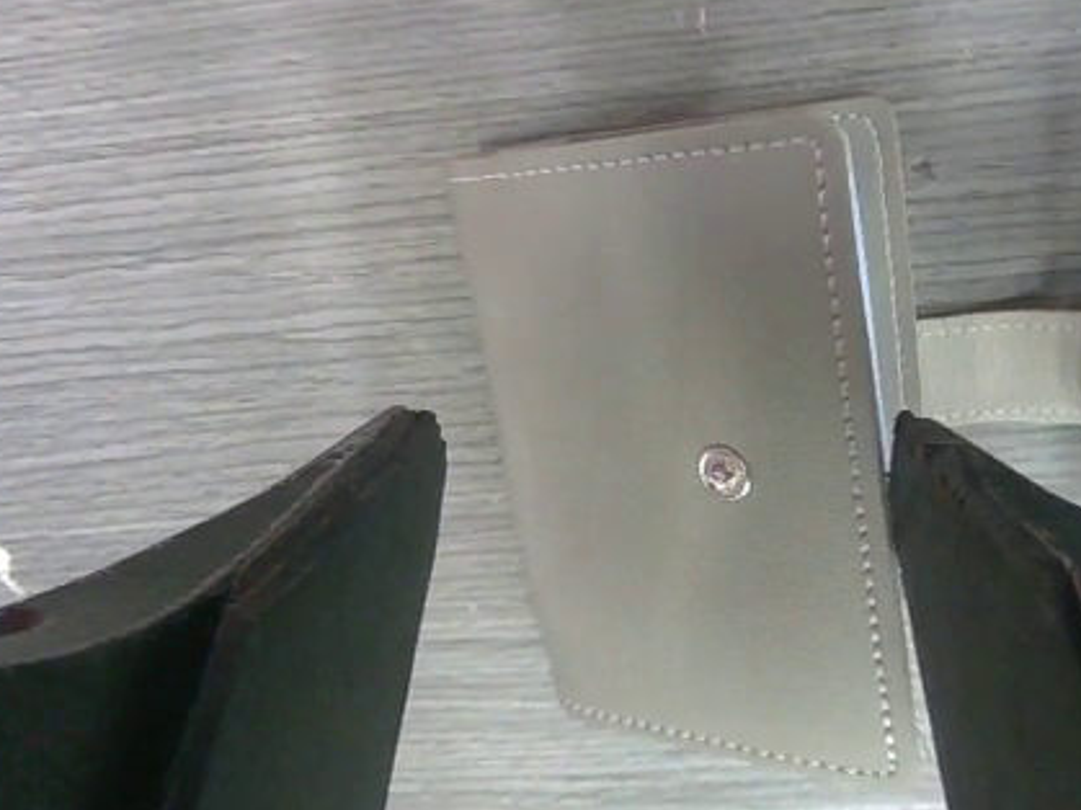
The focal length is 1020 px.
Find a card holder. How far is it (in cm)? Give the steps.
Location: (692, 290)
Edge pixels: (668, 126), (757, 757)
Size in the image = √((757 - 668)² + (757 - 126)²) = 637 px
Physical size ≈ 10.9 cm
Distance = focal length · physical size / size in the image = 1020 · 10.9 / 637 = 17.5 cm
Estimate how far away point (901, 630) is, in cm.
15.8
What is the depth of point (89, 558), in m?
0.212
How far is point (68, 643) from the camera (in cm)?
6.7
